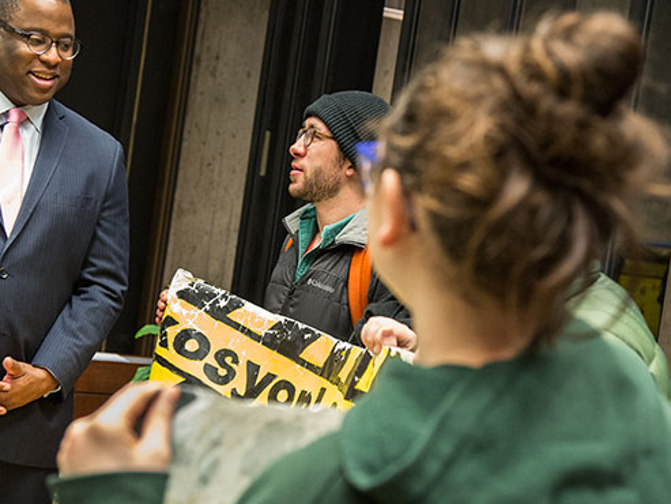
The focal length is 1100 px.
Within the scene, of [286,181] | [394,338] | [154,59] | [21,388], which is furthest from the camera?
[154,59]

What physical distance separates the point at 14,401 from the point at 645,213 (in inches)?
75.6

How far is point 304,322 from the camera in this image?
254 cm

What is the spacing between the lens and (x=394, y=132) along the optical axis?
0.80 meters

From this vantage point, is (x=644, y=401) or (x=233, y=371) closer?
(x=644, y=401)

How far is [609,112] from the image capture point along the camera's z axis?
0.76 m

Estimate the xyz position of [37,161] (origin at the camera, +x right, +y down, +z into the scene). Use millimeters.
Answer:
(-680, -207, 2476)

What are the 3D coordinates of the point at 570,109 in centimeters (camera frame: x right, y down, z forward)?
(16, -9, 74)

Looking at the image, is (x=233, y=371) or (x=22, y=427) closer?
(x=233, y=371)

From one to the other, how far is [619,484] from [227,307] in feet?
4.51

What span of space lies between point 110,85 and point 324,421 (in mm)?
5873

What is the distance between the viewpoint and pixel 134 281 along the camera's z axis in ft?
21.8

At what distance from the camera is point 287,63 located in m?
5.35

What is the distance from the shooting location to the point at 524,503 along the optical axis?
716 mm

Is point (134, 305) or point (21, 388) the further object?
point (134, 305)

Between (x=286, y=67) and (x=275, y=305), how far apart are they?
9.51 feet

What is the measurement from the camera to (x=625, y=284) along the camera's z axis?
3.35 m

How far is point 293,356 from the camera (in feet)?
6.45

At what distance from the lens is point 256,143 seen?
17.9 feet

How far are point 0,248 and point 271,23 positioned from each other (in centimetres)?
328

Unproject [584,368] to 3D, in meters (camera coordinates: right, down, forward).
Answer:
(0.18, 0.08, 0.79)

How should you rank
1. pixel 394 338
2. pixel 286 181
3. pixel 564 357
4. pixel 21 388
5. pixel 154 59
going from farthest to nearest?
pixel 154 59 → pixel 286 181 → pixel 21 388 → pixel 394 338 → pixel 564 357

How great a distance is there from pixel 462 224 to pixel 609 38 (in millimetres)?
158
